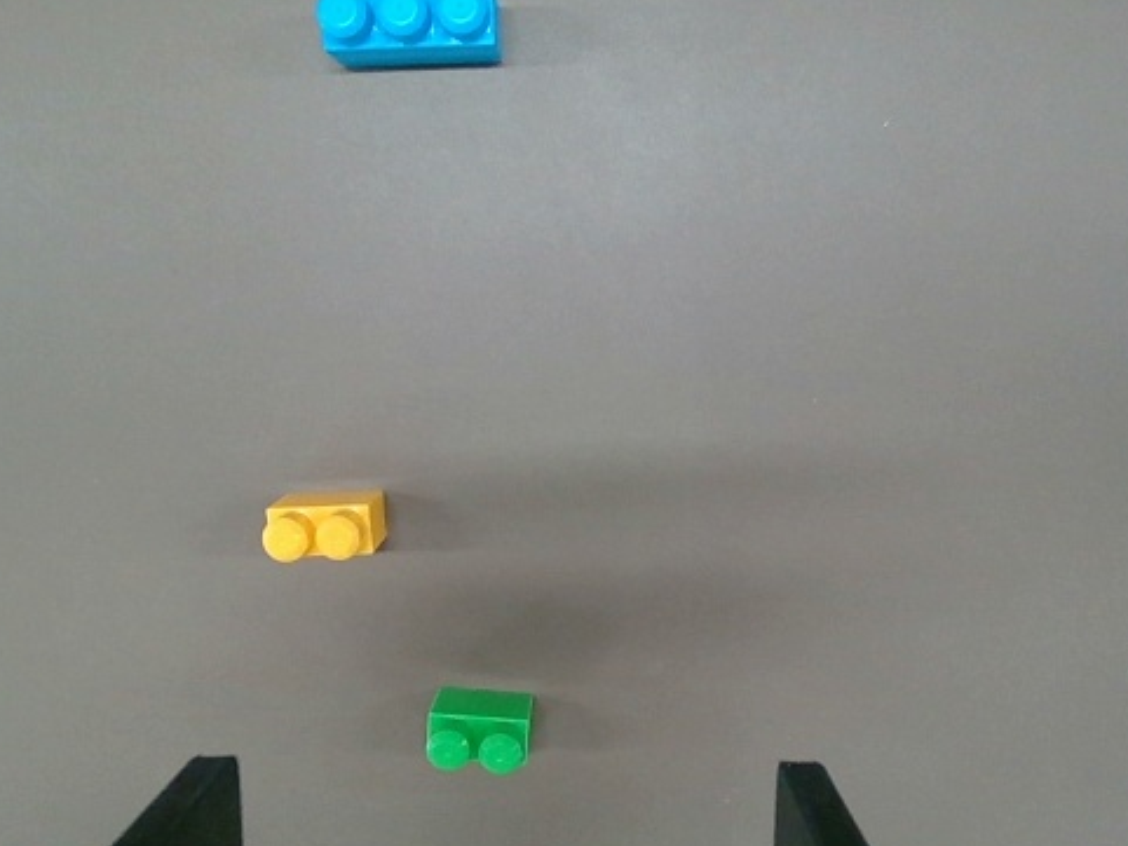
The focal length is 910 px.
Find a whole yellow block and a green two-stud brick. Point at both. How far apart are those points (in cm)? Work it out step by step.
Whole yellow block: at (324, 523), depth ≈ 52.3 cm
Green two-stud brick: at (481, 727), depth ≈ 56.3 cm
Offset across the image ≈ 15.6 cm
Depth offset = 56.3 − 52.3 = 4.0 cm
Distance = √(offset across the image² + depth offset²) = √(15.6² + 4.0²) = 16.1 cm
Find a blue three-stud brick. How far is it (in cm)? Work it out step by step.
Pixel: (404, 24)
Edge pixels: (322, 26), (498, 23)
Apparent size = √((498 − 322)² + (26 − 23)²) = 176 px
Actual size ≈ 9.4 cm
Distance from the camera = focal length × actual size / apparent size = 910 × 9.4 / 176 = 48.6 cm
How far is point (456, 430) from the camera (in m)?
0.56
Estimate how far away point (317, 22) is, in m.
0.53
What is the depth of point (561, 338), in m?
0.55
